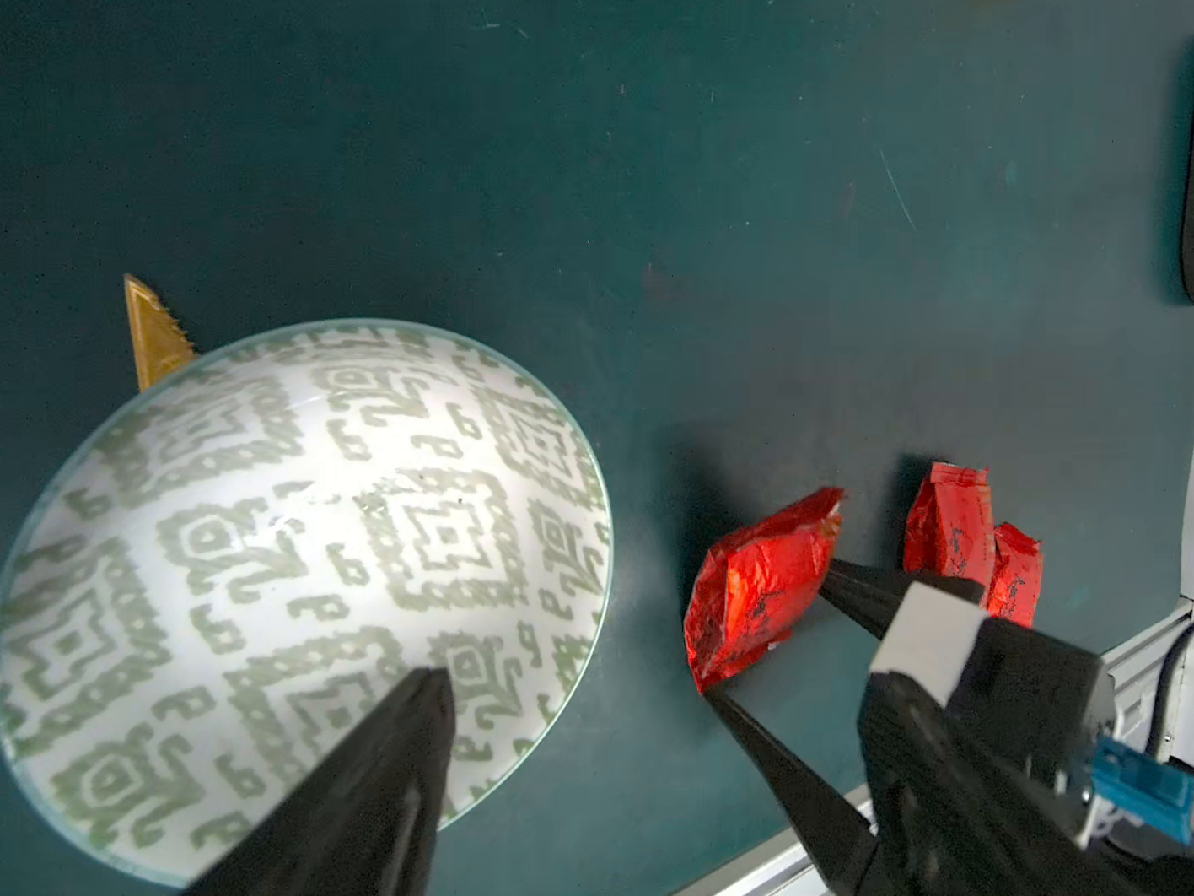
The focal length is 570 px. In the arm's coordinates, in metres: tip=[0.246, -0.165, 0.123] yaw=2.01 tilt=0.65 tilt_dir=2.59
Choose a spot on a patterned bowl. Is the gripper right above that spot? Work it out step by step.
Patterned bowl: at (295, 562)
Spot straight below the gripper: (499, 530)
Gap right in the picture ≈ -0.052 m
Gap up in the picture ≈ -0.001 m
Picture right, in the arm's axes = (cos(yaw), sin(yaw)) = (cos(2.01), sin(2.01)) = (-0.425, 0.905)
Picture up, in the arm's axes = (-sin(yaw), cos(yaw)) = (-0.905, -0.425)
Move = gap right × picture right + gap up × picture up = -0.052 × (-0.425, 0.905) + (-0.001) × (-0.905, -0.425) = (0.023, -0.047) m
Goal = tip + move = (0.246, -0.165) + (0.023, -0.047) = (0.269, -0.212) m
Distance to move = √(0.023² + (-0.047)²) = 0.052 m
Lined up (within 0.02 m)? 0.052 ≥ 0.02, so no
